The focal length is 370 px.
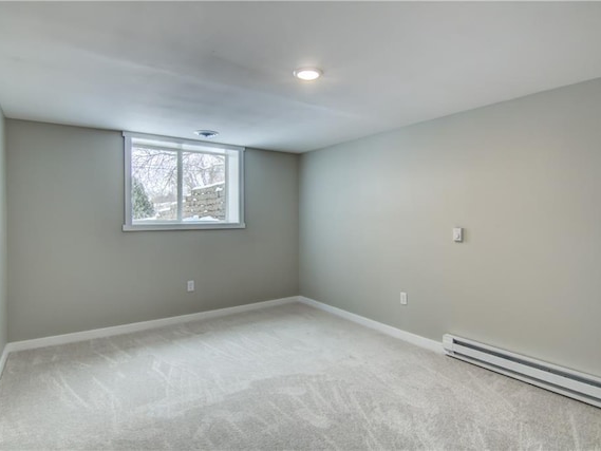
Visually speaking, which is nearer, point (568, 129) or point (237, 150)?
point (568, 129)

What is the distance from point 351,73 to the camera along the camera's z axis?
226 centimetres

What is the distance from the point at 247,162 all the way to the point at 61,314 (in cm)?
258

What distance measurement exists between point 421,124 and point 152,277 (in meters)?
3.25

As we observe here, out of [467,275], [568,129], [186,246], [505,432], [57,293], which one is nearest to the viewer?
[505,432]

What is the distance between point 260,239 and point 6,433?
314 cm

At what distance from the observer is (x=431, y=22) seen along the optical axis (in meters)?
1.65

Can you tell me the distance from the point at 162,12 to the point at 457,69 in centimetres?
165

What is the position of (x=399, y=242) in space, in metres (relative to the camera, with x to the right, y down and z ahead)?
(1.01, 0.17, 3.67)

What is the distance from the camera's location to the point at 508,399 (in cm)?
236

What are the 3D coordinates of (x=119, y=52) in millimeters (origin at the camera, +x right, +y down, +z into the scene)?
(-966, -928, 2003)

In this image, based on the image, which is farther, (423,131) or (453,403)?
(423,131)

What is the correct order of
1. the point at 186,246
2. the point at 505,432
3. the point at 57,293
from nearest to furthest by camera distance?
the point at 505,432
the point at 57,293
the point at 186,246

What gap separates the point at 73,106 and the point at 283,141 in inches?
81.5

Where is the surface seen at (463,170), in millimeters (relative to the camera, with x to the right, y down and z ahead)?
(1393, -470, 3072)

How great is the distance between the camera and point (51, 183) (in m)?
3.57

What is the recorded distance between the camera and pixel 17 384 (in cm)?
271

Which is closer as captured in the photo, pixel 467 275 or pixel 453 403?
pixel 453 403

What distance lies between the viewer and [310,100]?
281 centimetres

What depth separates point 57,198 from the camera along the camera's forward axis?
360 centimetres

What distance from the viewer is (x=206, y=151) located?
4557 mm

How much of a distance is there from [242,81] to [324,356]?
7.52ft

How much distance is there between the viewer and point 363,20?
164 centimetres
